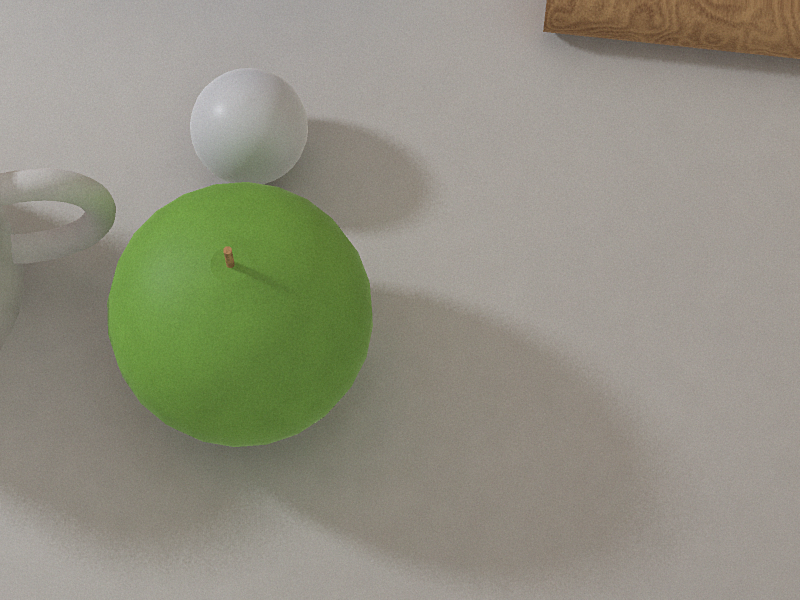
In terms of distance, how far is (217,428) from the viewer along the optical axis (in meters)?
0.60

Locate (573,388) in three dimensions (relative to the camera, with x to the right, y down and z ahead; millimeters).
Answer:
(57, 29, 653)

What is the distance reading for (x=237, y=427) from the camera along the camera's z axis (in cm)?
59.9

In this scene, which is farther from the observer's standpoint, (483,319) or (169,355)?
(483,319)

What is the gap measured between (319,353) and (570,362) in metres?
0.10

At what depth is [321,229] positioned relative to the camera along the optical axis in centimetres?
60.5

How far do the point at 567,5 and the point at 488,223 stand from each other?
0.08m

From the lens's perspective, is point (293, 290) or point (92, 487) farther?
point (92, 487)

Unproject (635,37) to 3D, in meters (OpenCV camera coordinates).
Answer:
(0.082, -0.092, 0.691)

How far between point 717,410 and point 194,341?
0.18m

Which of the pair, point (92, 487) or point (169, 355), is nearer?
point (169, 355)

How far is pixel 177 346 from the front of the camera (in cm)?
58.6

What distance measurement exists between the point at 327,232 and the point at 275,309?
3.5 centimetres

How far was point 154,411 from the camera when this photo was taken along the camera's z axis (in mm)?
611

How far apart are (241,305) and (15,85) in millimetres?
165

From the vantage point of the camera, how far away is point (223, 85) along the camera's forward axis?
656mm

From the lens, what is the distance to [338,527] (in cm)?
63.5

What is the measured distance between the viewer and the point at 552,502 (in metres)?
0.64

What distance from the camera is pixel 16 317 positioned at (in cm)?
66.3

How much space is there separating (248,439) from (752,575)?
16.6cm

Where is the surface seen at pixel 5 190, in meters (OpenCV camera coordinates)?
(-0.121, -0.034, 0.609)
